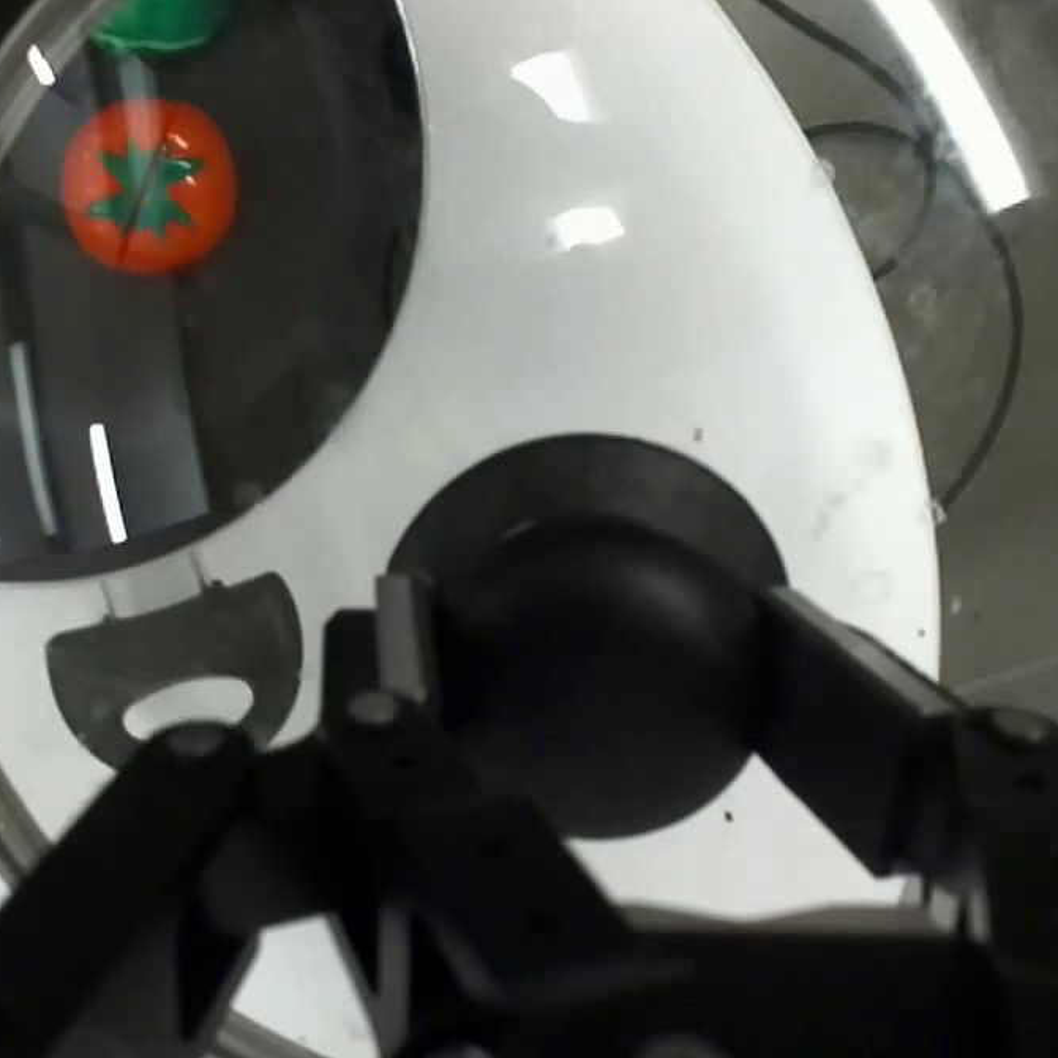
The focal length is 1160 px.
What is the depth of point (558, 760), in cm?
15.3
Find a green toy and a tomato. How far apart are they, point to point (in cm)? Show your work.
Green toy: at (168, 16), depth ~ 36.6 cm
Tomato: at (147, 171), depth ~ 37.9 cm
Offset across the image ~ 4.6 cm
Depth offset = 37.9 - 36.6 = 1.3 cm
Straight-line distance = sqrt(offset across the image**2 + depth offset**2) = sqrt(4.6**2 + 1.3**2) = 4.8 cm
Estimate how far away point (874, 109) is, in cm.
112.7
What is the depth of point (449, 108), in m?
0.41
